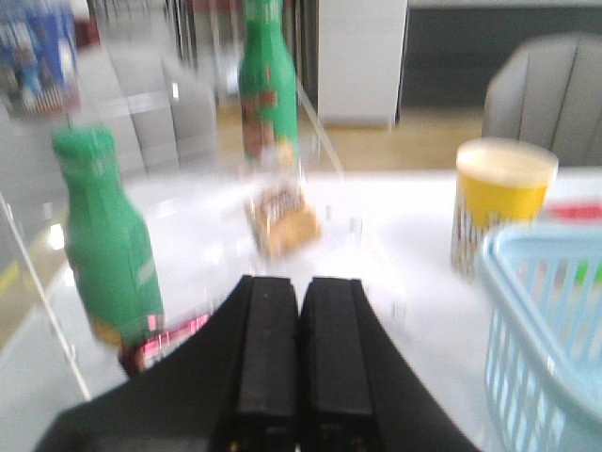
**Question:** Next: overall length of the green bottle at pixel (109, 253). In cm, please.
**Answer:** 18.8

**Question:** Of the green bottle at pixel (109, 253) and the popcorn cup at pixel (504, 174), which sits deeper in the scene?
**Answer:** popcorn cup

